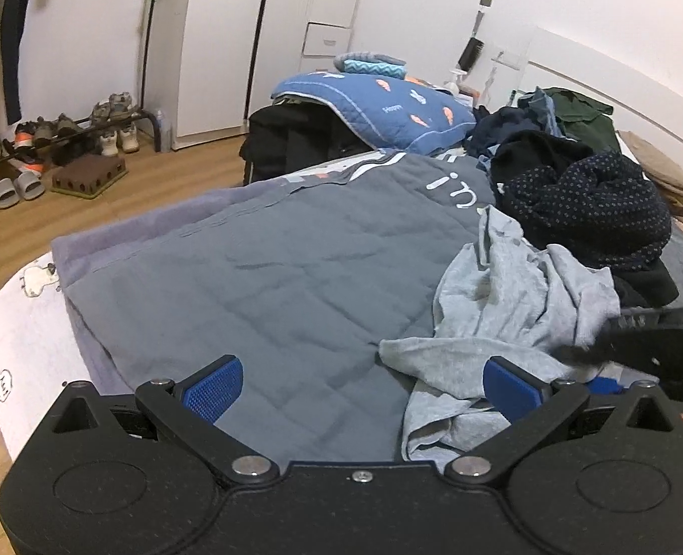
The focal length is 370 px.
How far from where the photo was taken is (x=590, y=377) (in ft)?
0.78

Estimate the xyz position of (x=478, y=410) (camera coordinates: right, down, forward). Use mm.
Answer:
(93, 92, 234)

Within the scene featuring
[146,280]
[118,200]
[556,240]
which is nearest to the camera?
[146,280]

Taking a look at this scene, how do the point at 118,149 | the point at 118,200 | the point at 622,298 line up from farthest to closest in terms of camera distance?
the point at 118,149, the point at 118,200, the point at 622,298

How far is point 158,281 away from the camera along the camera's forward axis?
1.082 ft

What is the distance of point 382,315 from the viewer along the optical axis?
1.138ft

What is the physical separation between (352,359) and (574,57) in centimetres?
182.9

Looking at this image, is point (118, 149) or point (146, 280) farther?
point (118, 149)

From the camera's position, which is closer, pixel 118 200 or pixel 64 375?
pixel 64 375

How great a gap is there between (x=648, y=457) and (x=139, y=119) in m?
2.15

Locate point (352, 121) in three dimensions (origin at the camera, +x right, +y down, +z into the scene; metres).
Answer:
(0.022, -0.352, 0.798)

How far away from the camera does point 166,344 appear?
0.927ft

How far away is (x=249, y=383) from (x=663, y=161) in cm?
160.8

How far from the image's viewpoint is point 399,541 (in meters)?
0.04

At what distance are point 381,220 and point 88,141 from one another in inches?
64.88

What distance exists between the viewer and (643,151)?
1.03m

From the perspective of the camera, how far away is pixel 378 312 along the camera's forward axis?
0.35 metres

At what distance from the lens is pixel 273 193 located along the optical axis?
1.540ft

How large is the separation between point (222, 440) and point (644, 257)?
654 mm

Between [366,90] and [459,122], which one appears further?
[459,122]

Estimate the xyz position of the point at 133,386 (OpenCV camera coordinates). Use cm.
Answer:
(-16.3, 8.5, 25.2)

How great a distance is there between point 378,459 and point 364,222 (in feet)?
1.01

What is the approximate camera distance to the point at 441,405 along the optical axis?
0.798 ft
